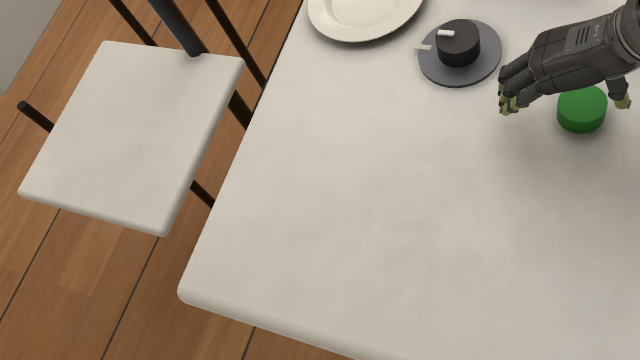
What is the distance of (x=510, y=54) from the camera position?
2.591 feet

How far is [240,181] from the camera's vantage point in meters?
0.822

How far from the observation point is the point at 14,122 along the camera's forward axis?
2132mm

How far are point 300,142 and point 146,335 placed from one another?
101.5 cm

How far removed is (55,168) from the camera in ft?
4.259

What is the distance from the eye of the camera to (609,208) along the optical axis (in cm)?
66.6

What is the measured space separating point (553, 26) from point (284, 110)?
1.233 ft

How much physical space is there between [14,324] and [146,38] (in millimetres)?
918

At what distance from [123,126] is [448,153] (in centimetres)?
80.1

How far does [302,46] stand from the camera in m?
0.898

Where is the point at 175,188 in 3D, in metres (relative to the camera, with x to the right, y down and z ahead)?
(-0.283, 0.017, 1.183)

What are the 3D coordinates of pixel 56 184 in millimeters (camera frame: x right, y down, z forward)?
(-557, 10, 1277)

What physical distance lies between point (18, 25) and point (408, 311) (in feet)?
4.077

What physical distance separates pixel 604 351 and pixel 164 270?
130.0 centimetres

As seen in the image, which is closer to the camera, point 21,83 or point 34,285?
point 34,285

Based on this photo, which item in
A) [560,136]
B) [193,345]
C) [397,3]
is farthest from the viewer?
[193,345]

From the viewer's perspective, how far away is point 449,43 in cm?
77.8

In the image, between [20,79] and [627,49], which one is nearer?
[627,49]

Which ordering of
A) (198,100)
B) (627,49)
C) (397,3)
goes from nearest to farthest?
1. (627,49)
2. (397,3)
3. (198,100)

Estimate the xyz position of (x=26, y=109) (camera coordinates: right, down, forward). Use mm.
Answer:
(-713, -171, 1467)

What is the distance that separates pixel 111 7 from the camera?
7.422 ft

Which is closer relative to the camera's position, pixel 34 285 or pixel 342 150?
pixel 342 150

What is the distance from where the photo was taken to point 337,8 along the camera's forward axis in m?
0.905
